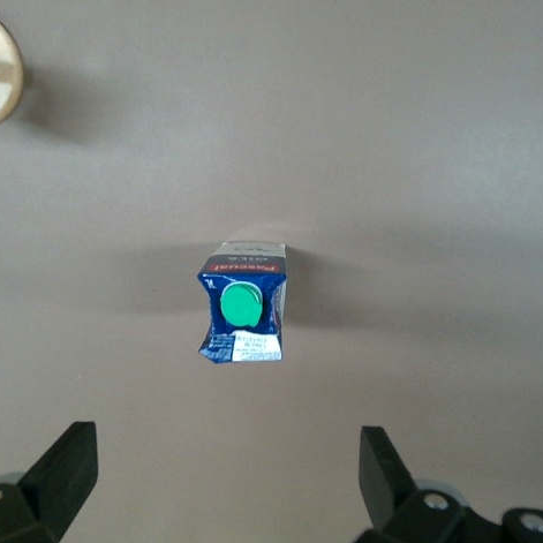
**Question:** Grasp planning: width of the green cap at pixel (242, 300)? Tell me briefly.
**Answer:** 32 mm

